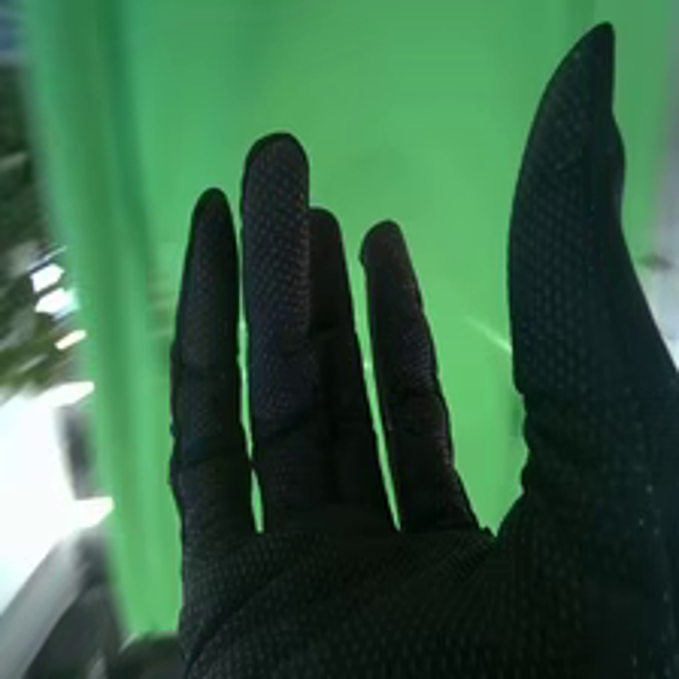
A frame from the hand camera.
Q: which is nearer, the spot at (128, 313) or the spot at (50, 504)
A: spot at (128, 313)
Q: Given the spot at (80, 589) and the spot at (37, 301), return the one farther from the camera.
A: spot at (80, 589)
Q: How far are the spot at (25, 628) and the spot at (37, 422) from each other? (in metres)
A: 0.93
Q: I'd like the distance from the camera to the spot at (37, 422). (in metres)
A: 2.82
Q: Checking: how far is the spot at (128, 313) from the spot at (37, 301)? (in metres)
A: 1.89
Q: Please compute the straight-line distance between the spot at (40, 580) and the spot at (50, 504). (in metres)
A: 0.35
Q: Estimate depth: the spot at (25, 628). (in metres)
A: 2.75
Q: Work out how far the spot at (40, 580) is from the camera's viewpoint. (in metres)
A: 2.93
